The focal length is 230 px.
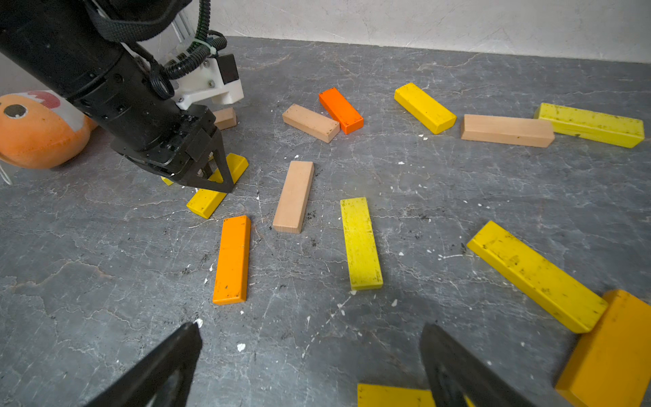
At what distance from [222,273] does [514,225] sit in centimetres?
29.7

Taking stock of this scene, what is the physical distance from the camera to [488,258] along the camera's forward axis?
20.9cm

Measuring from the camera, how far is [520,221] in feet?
0.750

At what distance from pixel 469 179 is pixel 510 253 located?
90mm

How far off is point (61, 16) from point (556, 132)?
1.537 ft

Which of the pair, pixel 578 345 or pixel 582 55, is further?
pixel 582 55

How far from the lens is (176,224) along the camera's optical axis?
290mm

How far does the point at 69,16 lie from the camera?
0.139m

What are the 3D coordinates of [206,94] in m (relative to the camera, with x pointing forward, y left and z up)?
(0.243, 0.114, 0.109)

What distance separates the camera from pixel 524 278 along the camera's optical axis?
189 mm

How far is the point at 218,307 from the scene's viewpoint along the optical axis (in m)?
0.228

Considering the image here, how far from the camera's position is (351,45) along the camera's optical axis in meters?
0.455

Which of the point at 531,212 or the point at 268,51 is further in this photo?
the point at 268,51

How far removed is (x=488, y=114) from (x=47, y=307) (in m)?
0.584

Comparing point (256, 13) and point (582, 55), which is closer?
point (582, 55)

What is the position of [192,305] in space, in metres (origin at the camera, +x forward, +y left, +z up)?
(0.233, 0.123, -0.097)

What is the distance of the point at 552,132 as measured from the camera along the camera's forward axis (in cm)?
26.0

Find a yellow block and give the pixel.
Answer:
[391,396]
